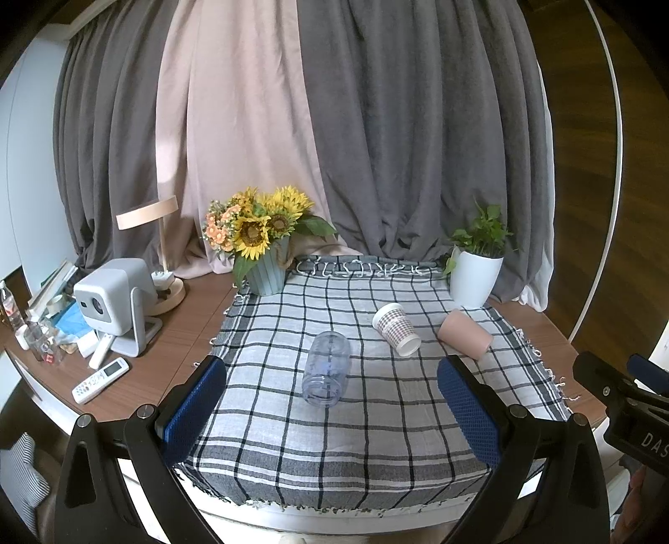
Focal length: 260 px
Along the optical axis, the point at (141, 257) is offset behind the point at (521, 193) by 0.268 m.
Along the camera's viewing axis, the point at (288, 474) is 0.266 m out.
Relative to the camera, the point at (420, 149) sits at a depth of 0.575 m.
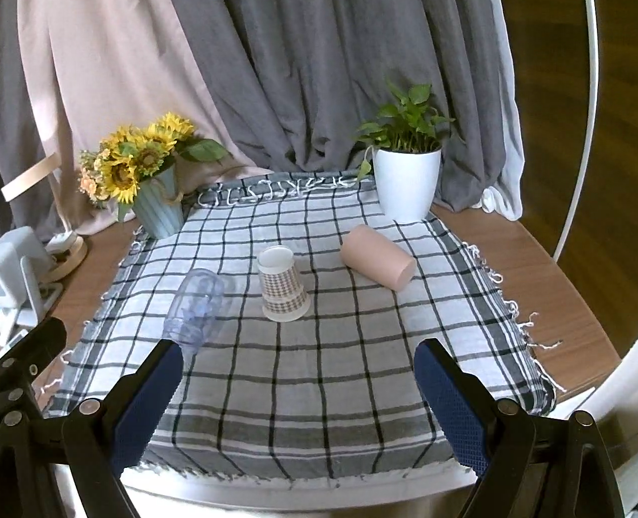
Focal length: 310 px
Along the camera's viewing axis, the point at (424, 430) is 0.288 m out.
Relative to the camera, the point at (520, 192) sits at a depth of 0.565 m.
